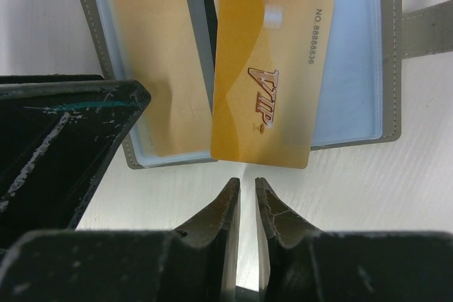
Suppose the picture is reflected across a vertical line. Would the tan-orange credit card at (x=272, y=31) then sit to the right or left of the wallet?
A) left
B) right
A

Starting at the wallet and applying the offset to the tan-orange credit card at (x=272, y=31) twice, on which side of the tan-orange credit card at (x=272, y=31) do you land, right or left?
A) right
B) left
A

